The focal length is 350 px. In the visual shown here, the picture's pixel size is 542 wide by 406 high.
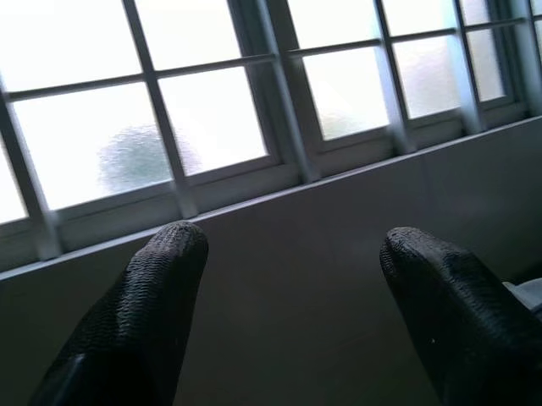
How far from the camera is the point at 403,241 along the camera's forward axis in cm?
9.3

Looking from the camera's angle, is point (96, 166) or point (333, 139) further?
point (333, 139)

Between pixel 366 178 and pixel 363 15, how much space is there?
0.306 metres

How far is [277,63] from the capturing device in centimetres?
50.8

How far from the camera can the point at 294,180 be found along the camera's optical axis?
52.9cm

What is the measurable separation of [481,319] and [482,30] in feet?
2.794

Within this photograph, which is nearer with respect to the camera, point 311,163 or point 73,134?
point 73,134

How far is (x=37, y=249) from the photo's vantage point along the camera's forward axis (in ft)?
1.277

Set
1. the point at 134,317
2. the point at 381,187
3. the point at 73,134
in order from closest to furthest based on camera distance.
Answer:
the point at 134,317, the point at 73,134, the point at 381,187

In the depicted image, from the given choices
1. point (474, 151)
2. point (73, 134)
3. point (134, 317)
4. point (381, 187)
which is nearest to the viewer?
point (134, 317)

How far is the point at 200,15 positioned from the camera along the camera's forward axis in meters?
0.492

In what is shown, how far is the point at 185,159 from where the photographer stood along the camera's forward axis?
487 millimetres

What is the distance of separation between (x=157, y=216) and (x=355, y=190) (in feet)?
0.888

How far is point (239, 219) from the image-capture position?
413 mm

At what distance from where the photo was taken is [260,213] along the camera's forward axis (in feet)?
1.386

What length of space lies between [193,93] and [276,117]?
128mm

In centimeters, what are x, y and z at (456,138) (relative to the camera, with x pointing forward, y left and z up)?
(66.5, -35.6, 12.8)

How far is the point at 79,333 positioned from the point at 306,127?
0.513 meters

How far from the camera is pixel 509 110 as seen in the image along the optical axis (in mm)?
723

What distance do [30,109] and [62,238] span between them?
0.161 metres

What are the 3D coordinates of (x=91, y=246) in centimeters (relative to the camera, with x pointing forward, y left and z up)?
(42.3, 22.8, -5.3)

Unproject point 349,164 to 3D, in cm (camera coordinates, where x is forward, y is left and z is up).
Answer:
(57.0, -12.6, 6.5)
